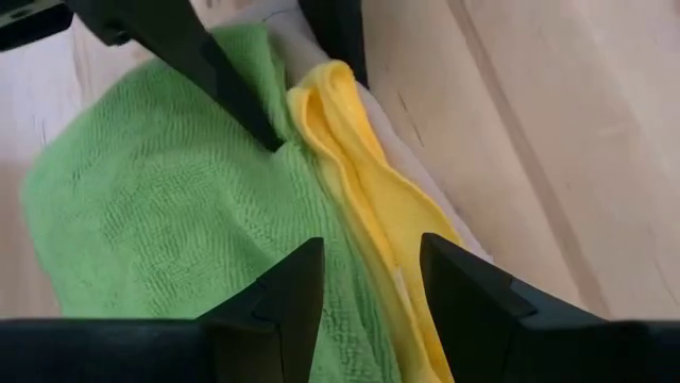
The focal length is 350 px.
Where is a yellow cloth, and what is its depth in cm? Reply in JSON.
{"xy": [390, 212], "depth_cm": 13.9}
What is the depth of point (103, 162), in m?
0.17
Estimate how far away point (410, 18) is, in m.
0.19
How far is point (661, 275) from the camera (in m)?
0.14
